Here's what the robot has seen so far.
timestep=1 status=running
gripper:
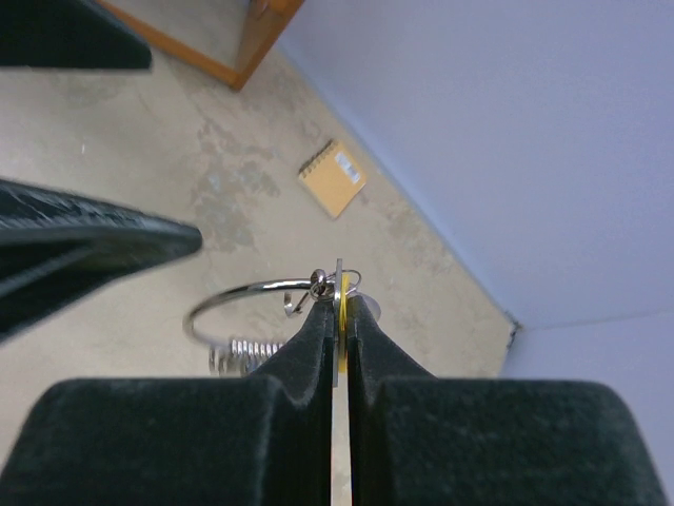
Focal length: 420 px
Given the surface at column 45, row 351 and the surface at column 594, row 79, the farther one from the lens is the surface at column 594, row 79.
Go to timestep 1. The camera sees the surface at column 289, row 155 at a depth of 58.3 centimeters.
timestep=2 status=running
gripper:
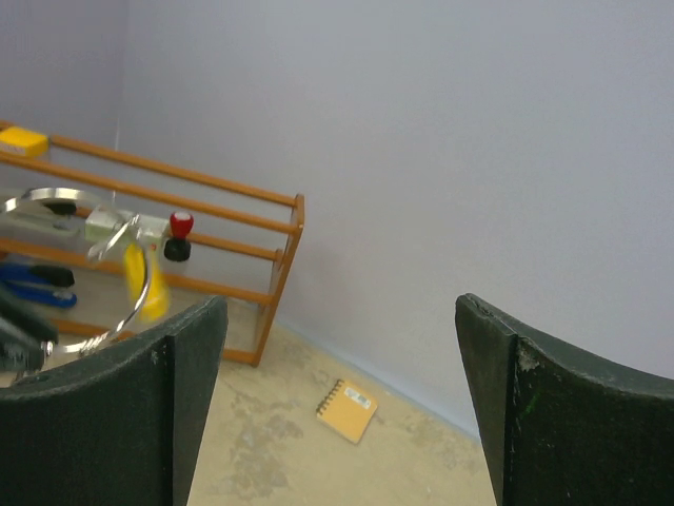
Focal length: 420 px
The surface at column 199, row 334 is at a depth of 12.1 centimeters.
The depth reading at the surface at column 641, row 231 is 57.0 centimeters.
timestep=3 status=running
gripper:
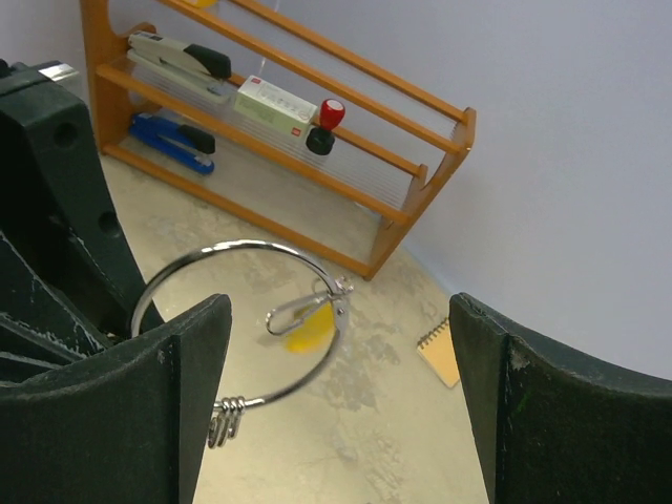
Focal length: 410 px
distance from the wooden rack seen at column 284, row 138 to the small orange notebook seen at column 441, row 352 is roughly 41.9 centimeters
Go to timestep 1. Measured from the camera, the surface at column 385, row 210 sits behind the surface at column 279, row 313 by 16.0 centimeters.
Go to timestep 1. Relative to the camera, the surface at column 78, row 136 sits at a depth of 42.5 centimeters.
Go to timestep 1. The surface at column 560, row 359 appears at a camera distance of 73.5 centimeters.
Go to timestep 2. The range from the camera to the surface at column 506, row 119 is 58.7 centimeters.
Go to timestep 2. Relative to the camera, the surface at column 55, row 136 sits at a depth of 57.4 centimeters.
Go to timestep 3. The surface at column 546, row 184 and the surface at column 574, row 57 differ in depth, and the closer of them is the surface at column 574, row 57.
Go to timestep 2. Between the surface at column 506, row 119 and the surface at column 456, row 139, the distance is 7.5 centimeters.
